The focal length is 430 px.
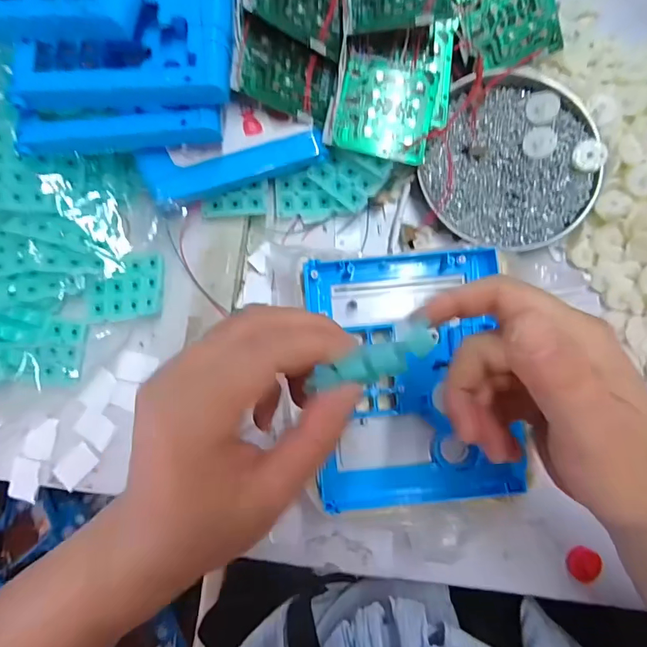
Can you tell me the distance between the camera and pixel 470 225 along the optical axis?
0.331 meters

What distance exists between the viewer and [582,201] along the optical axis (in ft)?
1.027

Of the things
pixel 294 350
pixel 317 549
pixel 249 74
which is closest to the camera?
pixel 294 350

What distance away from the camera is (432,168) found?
0.330 m

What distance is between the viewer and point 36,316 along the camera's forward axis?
31.0 centimetres

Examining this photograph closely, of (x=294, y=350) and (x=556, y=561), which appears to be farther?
(x=556, y=561)

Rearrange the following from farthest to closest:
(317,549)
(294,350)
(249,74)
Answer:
(317,549)
(249,74)
(294,350)

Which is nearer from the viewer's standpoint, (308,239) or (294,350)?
(294,350)

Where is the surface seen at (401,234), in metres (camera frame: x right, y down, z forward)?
(0.060, -0.069, 0.328)

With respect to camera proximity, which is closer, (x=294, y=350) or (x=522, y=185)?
(x=294, y=350)

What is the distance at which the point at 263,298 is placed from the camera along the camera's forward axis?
32.6 centimetres

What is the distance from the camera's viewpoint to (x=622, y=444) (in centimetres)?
14.8

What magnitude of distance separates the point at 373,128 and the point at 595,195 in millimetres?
171

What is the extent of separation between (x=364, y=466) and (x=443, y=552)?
0.073 metres

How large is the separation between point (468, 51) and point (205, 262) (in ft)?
0.836

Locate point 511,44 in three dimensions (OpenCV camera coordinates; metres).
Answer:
(0.143, -0.212, 0.322)

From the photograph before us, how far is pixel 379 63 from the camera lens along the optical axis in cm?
31.0

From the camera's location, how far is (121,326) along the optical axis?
0.317m

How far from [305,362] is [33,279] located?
9.89 inches

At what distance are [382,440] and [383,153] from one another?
0.204 m

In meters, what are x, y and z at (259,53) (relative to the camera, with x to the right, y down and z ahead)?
(-0.043, -0.183, 0.288)

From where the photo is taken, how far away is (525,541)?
309 millimetres

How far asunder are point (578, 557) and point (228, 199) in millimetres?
360
